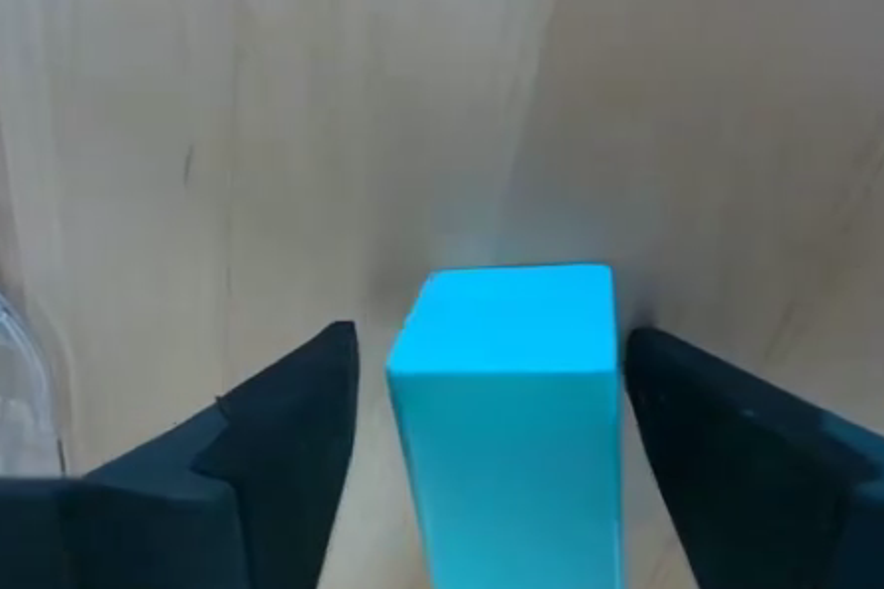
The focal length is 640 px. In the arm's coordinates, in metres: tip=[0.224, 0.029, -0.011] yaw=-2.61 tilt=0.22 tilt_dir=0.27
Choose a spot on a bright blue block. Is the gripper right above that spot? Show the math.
Bright blue block: pixel (504, 421)
Going straight down, the gripper lands at: (494, 360)
Gap right in the image ≈ 0.004 m
Gap up in the image ≈ 0.006 m (measured parallel to the ground, though from here the point appears below the landing spot)
Image right, in the arm's axes = (cos(yaw), sin(yaw)) = (cos(-2.61), sin(-2.61)) = (-0.862, -0.507)
Image up, in the arm's axes = (-sin(yaw), cos(yaw)) = (0.507, -0.862)
Move = gap right × image right + gap up × image up = 0.004 × (-0.862, -0.507) + 0.006 × (0.507, -0.862) = (0.000, -0.007) m
New position = tip + move = (0.224, 0.029) + (0.000, -0.007) = (0.224, 0.022) m
Length of the move = √(0.000² + (-0.007)²) = 0.007 m
Lined up (within 0.02 m)? 0.007 < 0.02, so yes
